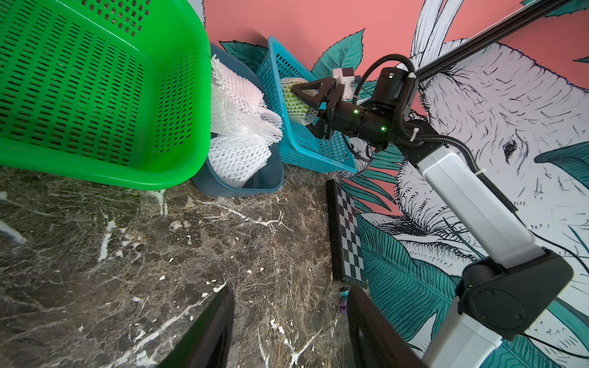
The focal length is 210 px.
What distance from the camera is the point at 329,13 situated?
1.595 ft

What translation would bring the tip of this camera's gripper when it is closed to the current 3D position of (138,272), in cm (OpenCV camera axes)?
(-16.5, 4.6, 13.0)

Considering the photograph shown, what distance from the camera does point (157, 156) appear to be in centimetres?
25.2

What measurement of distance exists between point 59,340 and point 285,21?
58.9 centimetres

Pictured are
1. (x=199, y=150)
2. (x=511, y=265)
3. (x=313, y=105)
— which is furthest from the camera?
(x=313, y=105)

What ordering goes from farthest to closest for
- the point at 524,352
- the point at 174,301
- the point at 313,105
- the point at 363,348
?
the point at 524,352 → the point at 313,105 → the point at 174,301 → the point at 363,348

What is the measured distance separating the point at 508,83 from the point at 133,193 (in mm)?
923

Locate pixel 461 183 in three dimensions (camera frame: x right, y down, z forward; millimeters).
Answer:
(259, 7, 309)

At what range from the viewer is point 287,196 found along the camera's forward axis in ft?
1.604

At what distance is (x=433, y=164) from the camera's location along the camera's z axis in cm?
32.9

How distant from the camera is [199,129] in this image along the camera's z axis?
23.1 cm

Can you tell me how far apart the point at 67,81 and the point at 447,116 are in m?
0.881

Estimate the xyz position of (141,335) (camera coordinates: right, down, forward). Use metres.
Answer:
(-0.151, 0.151, 0.211)

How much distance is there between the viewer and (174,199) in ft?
0.922

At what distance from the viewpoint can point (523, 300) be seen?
0.840 ft

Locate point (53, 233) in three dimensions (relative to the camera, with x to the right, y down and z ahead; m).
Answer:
(-0.213, 0.047, 0.187)

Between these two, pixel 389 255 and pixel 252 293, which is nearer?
pixel 252 293

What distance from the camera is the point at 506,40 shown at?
60.6 centimetres

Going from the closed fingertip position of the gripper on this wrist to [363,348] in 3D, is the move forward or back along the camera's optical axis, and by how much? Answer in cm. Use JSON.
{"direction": "back", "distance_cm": 1.7}

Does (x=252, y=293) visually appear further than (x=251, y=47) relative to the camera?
No

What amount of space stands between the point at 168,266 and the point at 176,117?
172mm

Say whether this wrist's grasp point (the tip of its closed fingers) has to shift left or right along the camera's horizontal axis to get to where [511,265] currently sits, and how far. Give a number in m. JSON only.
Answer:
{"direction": "right", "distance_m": 0.294}

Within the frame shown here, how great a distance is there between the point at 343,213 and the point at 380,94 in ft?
1.170

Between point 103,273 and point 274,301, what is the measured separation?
0.247 m

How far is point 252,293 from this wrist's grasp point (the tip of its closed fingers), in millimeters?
272

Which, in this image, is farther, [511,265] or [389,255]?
[389,255]

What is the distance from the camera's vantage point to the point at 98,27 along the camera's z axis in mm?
267
